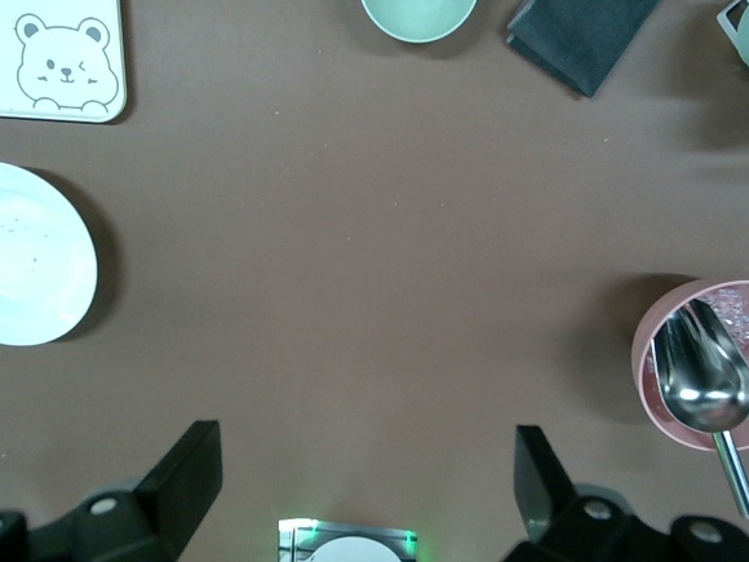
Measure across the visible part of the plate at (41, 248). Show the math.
Actual span ≈ 20.1 cm
Edges: (42, 180), (42, 343)
Span in pixels = 343 - 180 = 163 px
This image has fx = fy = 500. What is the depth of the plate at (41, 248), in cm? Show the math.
Distance from the camera = focal length × actual span / span in pixels = 500 × 20.1 / 163 = 61.7 cm
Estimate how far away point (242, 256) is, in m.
0.610
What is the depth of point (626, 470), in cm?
66.4
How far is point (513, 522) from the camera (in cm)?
69.0
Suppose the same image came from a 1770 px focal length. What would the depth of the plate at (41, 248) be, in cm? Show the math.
Distance from the camera = focal length × actual span / span in pixels = 1770 × 20.1 / 163 = 218.3 cm
